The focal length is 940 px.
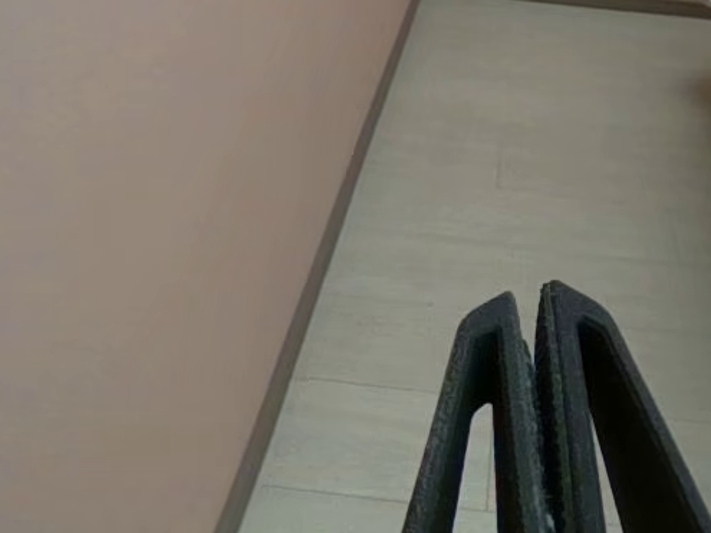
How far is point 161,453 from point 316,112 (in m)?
0.630

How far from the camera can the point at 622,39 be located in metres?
2.330

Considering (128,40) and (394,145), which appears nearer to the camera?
(128,40)

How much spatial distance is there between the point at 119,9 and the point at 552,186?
117.3 cm

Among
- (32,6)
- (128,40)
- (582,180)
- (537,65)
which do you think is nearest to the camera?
(32,6)

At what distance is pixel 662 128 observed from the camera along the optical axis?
1883mm

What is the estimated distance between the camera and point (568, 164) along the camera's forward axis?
1732mm

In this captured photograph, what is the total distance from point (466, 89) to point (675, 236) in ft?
2.177

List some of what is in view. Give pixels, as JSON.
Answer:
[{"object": "floor", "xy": [562, 266]}]

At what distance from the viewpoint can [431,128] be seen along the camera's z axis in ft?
6.063

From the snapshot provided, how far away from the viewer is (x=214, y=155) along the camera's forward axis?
0.816 metres

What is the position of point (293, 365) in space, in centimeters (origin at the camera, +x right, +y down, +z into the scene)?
(-7.7, 12.9, 121.0)

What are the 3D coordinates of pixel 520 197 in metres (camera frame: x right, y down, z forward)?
(0.287, -0.118, 1.617)

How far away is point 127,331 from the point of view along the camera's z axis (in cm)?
64.9

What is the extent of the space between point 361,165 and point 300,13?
0.619 m

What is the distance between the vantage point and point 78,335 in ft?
1.865

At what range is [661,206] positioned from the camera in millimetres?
1610

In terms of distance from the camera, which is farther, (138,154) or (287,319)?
(287,319)
